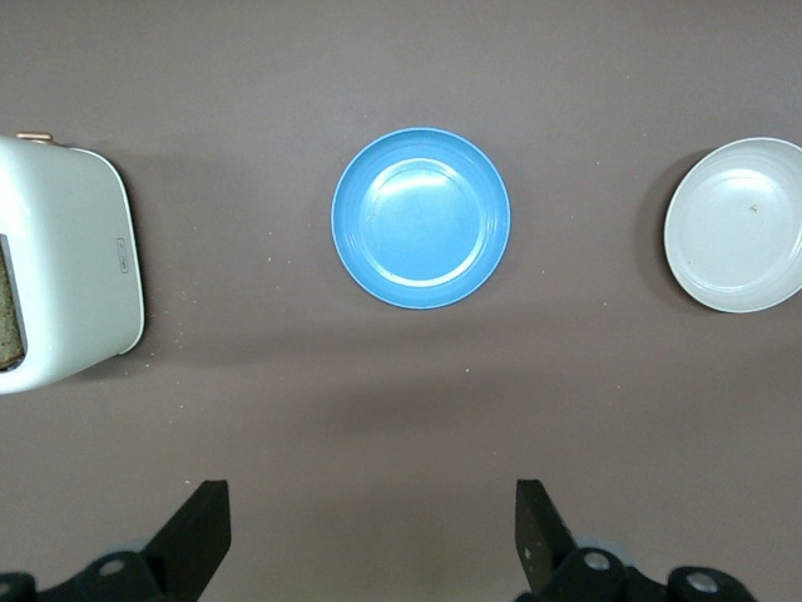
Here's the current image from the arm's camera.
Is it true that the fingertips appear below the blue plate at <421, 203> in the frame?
Yes

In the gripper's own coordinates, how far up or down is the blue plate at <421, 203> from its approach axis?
144 millimetres up

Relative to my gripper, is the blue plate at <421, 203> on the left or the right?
Right

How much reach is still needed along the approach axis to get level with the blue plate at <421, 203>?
Around 403 millimetres

